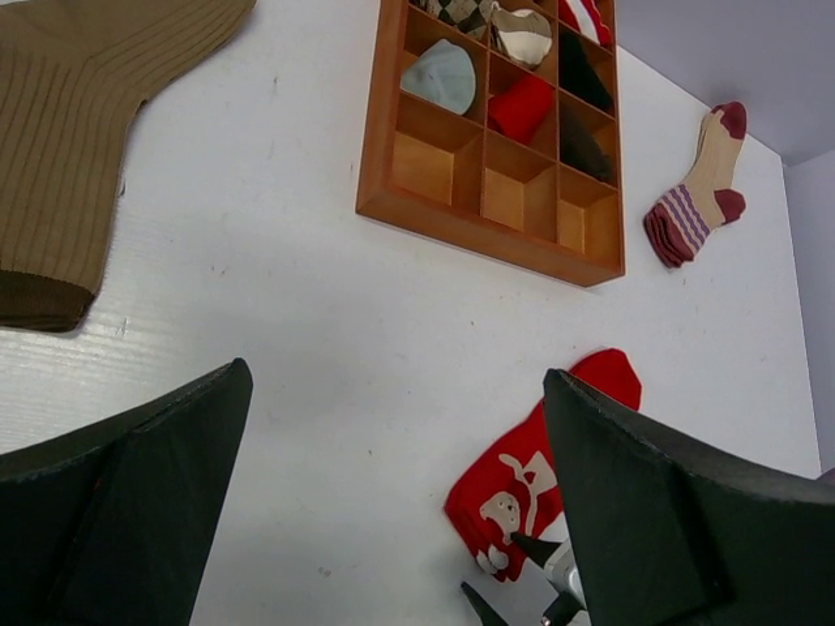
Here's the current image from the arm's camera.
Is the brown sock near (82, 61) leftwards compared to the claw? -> Yes
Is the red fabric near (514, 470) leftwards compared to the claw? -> No
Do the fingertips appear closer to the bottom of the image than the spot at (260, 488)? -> No
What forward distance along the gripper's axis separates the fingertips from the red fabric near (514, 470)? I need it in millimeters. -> 90 millimeters
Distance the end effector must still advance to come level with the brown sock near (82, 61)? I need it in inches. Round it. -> 9 inches
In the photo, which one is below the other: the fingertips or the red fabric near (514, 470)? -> The red fabric near (514, 470)
